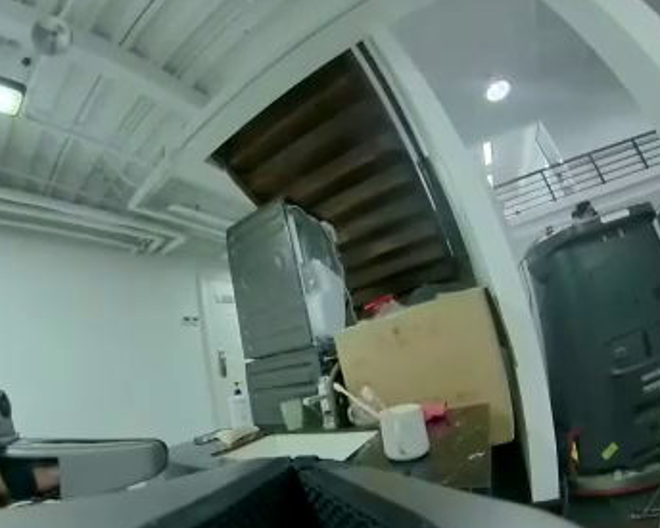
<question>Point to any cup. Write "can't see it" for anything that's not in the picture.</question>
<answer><403, 431></answer>
